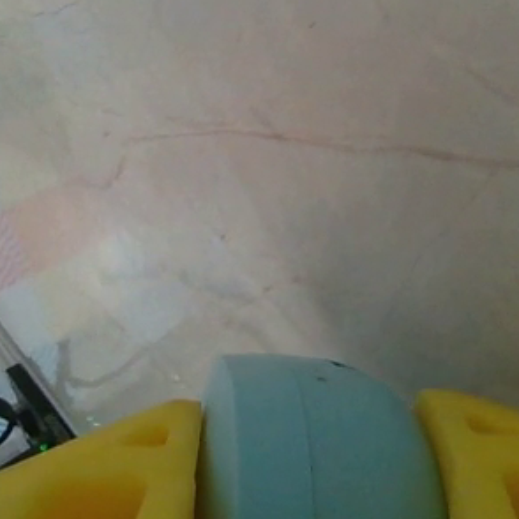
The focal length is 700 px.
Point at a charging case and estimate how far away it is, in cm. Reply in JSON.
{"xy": [316, 496], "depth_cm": 7.2}
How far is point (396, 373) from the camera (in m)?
0.11
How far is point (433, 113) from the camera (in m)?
0.09
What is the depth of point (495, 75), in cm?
7.5
